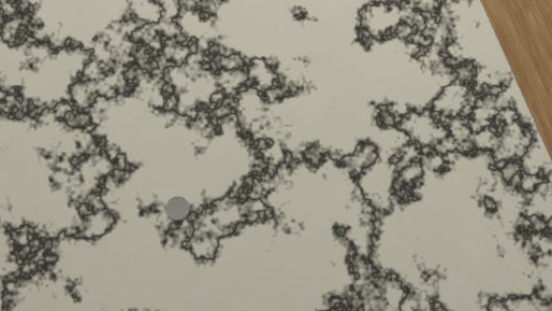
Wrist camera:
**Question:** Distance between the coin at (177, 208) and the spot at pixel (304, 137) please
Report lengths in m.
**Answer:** Approximately 0.136 m.

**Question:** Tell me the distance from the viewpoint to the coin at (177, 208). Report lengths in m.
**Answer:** Approximately 0.396 m.

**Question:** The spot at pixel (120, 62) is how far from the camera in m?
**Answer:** Approximately 0.408 m.

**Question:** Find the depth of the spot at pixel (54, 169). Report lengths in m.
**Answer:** Approximately 0.398 m.

